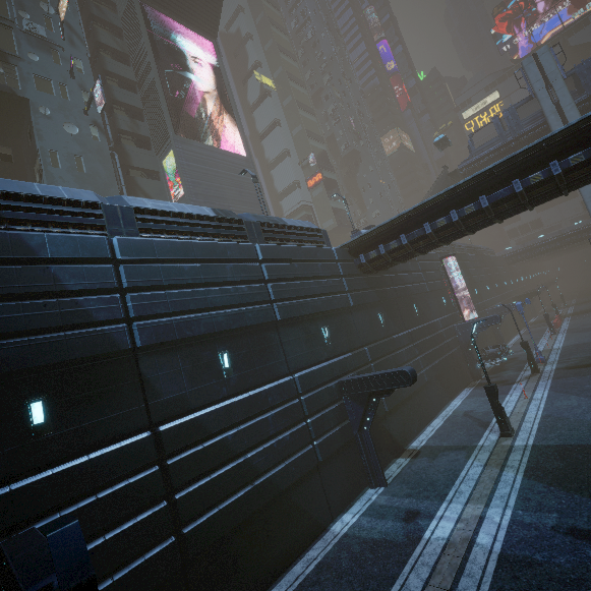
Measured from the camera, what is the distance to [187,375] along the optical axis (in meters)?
10.5

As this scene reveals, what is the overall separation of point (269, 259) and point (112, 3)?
36243 mm

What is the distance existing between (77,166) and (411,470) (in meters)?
28.2

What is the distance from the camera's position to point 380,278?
72.4 ft

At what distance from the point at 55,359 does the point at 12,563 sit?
4.20 m

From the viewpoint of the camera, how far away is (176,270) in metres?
11.2

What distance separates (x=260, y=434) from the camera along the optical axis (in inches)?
451

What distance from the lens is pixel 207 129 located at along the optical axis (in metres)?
43.9

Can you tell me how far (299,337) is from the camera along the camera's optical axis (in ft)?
48.7

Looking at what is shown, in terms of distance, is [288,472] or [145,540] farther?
[288,472]

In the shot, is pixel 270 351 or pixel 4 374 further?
pixel 270 351

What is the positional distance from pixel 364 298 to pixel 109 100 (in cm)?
2811

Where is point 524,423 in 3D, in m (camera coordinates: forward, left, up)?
(16.88, -11.73, -6.60)

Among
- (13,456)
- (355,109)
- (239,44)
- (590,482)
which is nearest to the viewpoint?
(13,456)

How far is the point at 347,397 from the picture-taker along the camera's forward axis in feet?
49.2

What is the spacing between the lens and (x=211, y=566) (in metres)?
9.11

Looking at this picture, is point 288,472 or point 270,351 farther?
point 270,351

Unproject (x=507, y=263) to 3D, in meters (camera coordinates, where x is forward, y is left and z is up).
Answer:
(57.75, -36.69, 5.41)

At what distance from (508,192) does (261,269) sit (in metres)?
11.4

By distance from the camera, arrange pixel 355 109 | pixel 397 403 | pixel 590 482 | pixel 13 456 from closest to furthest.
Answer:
pixel 13 456
pixel 590 482
pixel 397 403
pixel 355 109

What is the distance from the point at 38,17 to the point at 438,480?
39547 millimetres

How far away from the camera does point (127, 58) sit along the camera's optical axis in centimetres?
3162

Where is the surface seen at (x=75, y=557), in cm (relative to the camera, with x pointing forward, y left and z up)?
(386, 271, -324)
